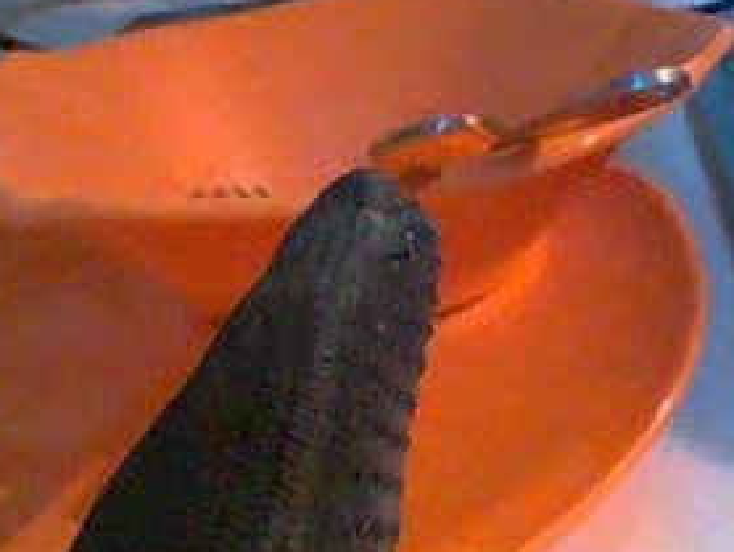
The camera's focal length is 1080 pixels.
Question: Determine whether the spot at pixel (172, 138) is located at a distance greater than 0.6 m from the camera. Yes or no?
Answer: no

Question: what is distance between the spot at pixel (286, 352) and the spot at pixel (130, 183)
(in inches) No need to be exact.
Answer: approx. 9 in

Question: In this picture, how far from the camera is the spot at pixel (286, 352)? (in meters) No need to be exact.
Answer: approx. 0.07 m

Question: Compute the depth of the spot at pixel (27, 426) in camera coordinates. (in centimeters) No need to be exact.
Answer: approx. 26 cm

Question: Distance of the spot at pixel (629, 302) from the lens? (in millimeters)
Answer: approx. 252 mm

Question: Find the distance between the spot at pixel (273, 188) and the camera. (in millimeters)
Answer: approx. 337 mm

